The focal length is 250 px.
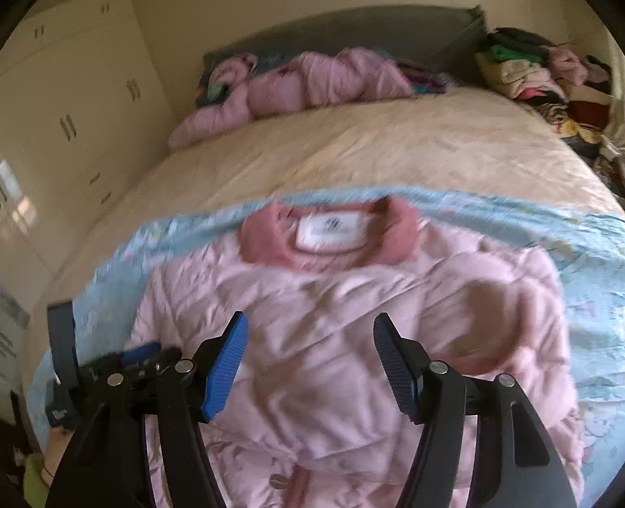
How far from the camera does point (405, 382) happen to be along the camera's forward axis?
0.073 m

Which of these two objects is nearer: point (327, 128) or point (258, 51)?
point (327, 128)

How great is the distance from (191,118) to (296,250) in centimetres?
130.6

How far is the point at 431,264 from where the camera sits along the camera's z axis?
0.236m

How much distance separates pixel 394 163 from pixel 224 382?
0.522m

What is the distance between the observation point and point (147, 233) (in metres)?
0.537

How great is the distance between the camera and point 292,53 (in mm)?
1279

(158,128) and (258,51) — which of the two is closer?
(258,51)

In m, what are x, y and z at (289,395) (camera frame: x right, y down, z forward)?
(-0.016, 0.097, 0.151)

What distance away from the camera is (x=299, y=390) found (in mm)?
153

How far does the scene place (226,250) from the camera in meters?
0.342

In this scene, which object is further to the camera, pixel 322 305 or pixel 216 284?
pixel 216 284

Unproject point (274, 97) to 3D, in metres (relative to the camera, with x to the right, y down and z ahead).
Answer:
(-0.183, -0.765, 1.041)

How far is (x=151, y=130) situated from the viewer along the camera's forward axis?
1904 mm

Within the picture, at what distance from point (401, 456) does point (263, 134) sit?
104.8 cm

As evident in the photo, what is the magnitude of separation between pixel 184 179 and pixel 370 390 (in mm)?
916

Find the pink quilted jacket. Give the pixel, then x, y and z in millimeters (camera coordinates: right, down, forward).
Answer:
[346,353], at (24, 73, 171)

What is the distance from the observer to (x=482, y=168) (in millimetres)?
420
